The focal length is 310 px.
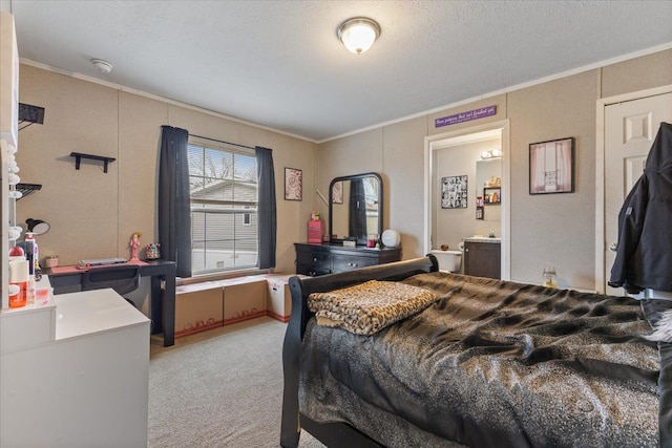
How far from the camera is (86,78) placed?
285cm

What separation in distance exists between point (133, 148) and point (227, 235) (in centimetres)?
141

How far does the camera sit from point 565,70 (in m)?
2.71

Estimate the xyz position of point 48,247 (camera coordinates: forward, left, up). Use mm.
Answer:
(2689, 2509, -202)

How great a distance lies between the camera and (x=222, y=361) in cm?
262

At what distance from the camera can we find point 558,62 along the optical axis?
2570mm

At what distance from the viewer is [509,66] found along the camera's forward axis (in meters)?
2.64

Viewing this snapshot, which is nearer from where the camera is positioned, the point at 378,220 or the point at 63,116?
the point at 63,116

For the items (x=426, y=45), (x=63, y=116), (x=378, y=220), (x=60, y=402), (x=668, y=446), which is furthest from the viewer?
(x=378, y=220)

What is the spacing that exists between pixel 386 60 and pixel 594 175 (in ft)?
6.66

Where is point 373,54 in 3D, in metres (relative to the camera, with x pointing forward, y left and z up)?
(2.43, -0.29, 1.34)

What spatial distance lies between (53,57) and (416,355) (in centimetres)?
350

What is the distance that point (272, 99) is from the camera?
3.32 m

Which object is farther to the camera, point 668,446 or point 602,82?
point 602,82

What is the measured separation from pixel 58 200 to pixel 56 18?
149 cm

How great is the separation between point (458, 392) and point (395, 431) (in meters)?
0.32

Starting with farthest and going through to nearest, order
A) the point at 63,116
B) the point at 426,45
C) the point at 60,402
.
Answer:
the point at 63,116, the point at 426,45, the point at 60,402

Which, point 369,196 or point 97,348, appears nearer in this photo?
point 97,348

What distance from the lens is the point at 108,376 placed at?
1.29 metres

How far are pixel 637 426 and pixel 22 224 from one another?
385cm

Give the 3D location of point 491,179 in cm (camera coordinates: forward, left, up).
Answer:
(510, -258, 73)

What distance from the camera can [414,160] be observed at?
383 cm

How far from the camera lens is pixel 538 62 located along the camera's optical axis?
8.44ft
